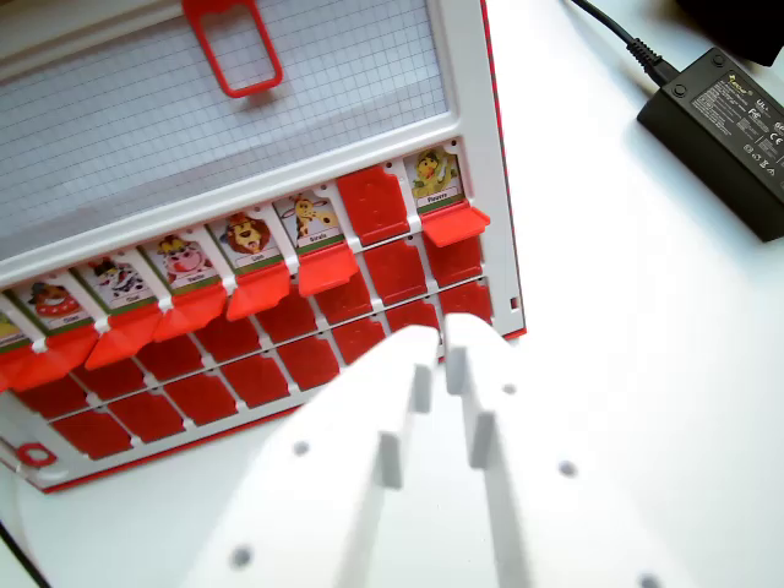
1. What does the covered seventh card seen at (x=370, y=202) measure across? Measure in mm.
26
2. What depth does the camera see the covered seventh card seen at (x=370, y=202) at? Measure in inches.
8
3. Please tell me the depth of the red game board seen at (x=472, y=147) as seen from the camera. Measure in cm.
19
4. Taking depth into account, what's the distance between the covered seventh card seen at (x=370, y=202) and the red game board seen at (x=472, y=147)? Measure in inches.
2
